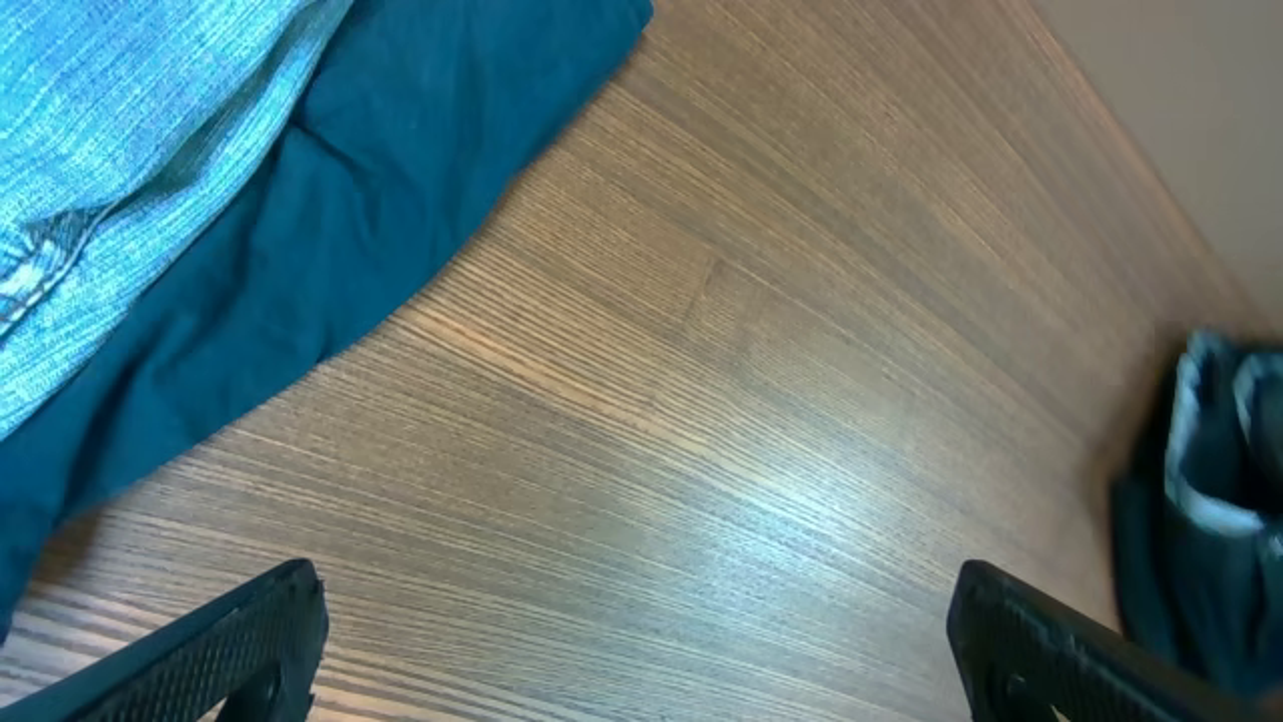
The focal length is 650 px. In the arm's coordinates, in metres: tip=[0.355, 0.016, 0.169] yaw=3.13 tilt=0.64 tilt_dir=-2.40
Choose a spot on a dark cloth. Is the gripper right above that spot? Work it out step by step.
Dark cloth: pixel (456, 79)
Going straight down, the gripper lands at: (418, 432)
Gap right in the image ≈ 0.009 m
Gap up in the image ≈ 0.132 m
Image right, in the arm's axes = (cos(yaw), sin(yaw)) = (cos(3.13), sin(3.13)) = (-1.000, 0.012)
Image up, in the arm's axes = (-sin(yaw), cos(yaw)) = (-0.012, -1.000)
Move = gap right × image right + gap up × image up = 0.009 × (-1.000, 0.012) + 0.132 × (-0.012, -1.000) = (-0.011, -0.132) m
New position = tip + move = (0.355, 0.016) + (-0.011, -0.132) = (0.344, -0.116) m
Length of the move = √((-0.011)² + (-0.132)²) = 0.132 m
Lined up (within 0.02 m)? 0.132 ≥ 0.02, so no
